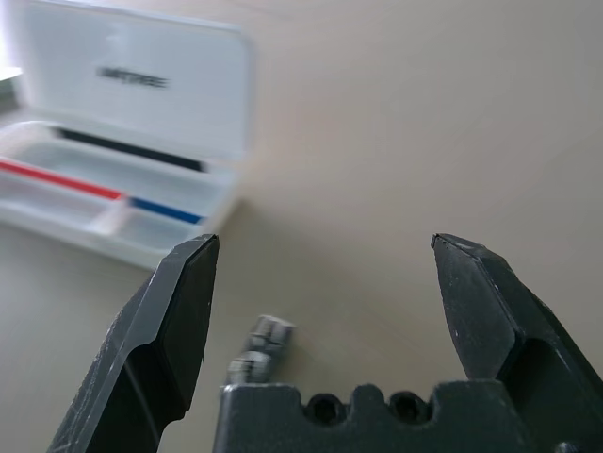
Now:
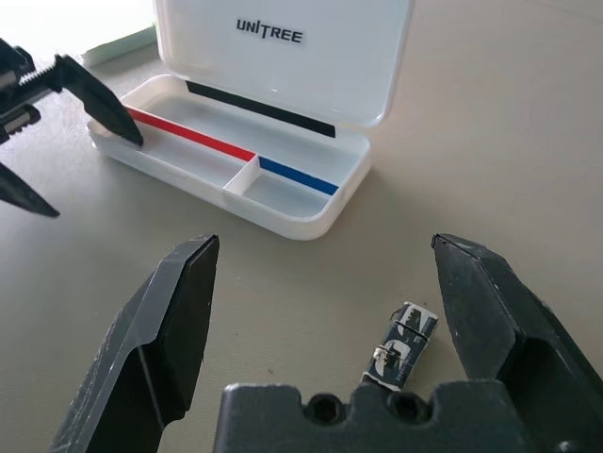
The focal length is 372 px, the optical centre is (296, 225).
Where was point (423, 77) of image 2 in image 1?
[286, 114]
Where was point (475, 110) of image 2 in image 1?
[330, 141]
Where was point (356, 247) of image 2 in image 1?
[222, 272]
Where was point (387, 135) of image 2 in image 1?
[253, 167]
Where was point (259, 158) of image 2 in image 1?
[128, 196]
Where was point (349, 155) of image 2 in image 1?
[216, 187]
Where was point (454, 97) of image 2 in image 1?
[312, 130]
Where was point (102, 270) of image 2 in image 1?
out of view
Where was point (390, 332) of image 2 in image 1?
[245, 344]
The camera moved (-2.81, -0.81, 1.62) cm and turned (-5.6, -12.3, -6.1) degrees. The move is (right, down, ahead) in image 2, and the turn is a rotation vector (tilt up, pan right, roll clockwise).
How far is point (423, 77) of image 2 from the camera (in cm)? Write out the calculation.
Match in image 1: (286, 114)
Lens distortion: small
Without the rotation = (286, 114) rotated by (5.6, 12.3, 6.1) degrees = (382, 74)
Disparity in x = 382 - 423 = -41 px
Pixels from centre = 382 - 296 = 86 px
Depth = (focal length * move right - pixels from centre * move ahead) / disparity = (372 * (-2.81) - 86 * 1.62) / (-41) = (-1045.32 - 139.32) / (-41) = -1184.64 / (-41) = 28.9 cm
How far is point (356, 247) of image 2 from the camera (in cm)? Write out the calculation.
Match in image 1: (222, 272)
Lens distortion: small
Without the rotation = (222, 272) rotated by (5.6, 12.3, 6.1) degrees = (300, 231)
Disparity in x = 300 - 356 = -56 px
Pixels from centre = 300 - 296 = 4 px
Depth = (focal length * move right - pixels from centre * move ahead) / disparity = (372 * (-2.81) - 4 * 1.62) / (-56) = (-1045.32 - 6.48) / (-56) = -1051.8 / (-56) = 18.8 cm
